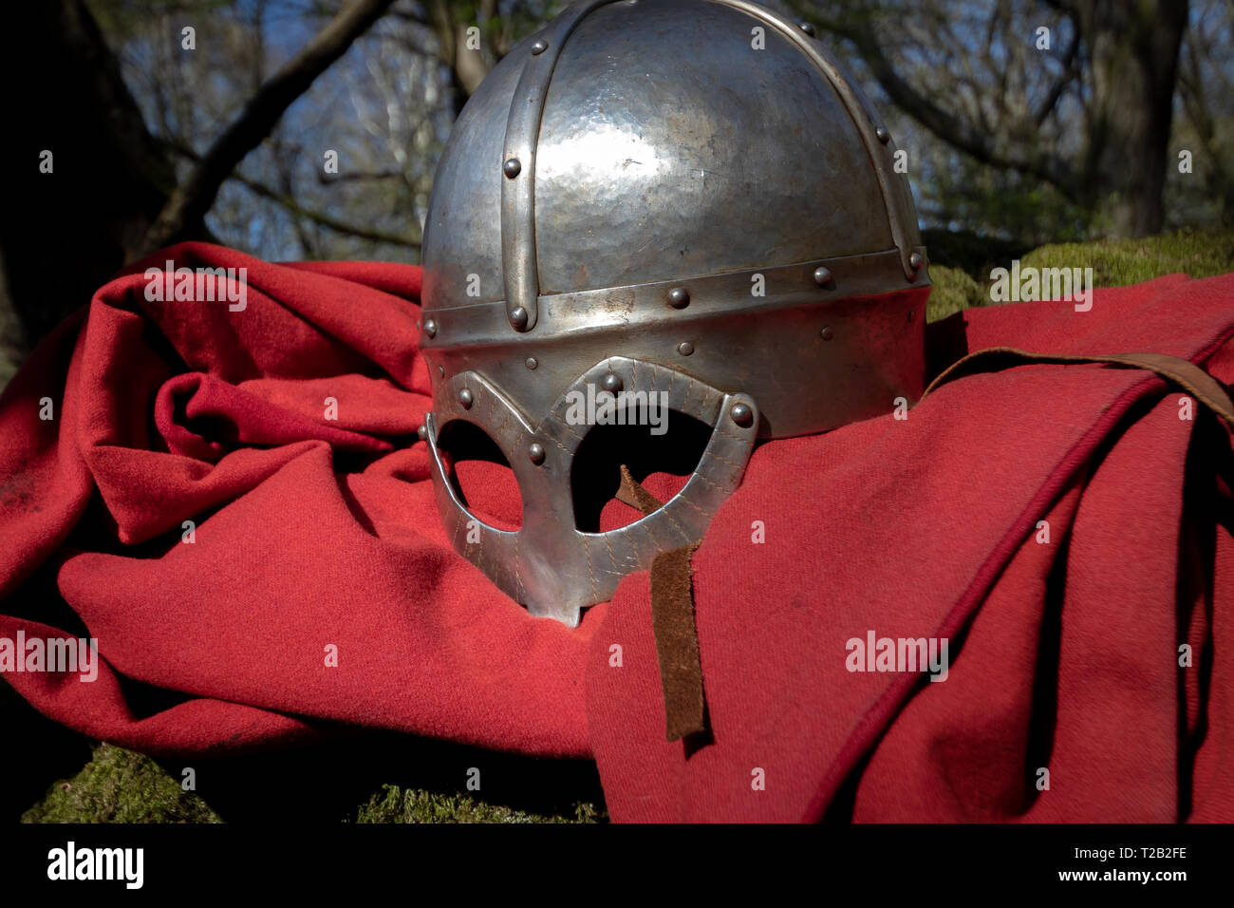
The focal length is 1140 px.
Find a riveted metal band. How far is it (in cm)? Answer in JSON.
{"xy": [662, 294], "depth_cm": 48.0}
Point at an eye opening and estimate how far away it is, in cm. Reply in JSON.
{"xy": [641, 463], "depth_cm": 54.7}
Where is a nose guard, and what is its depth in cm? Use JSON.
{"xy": [548, 496], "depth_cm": 50.5}
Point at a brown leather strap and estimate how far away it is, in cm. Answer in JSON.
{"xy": [671, 623], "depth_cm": 43.8}
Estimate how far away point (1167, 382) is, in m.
0.440
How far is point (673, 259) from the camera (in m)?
0.479
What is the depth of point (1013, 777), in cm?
39.2
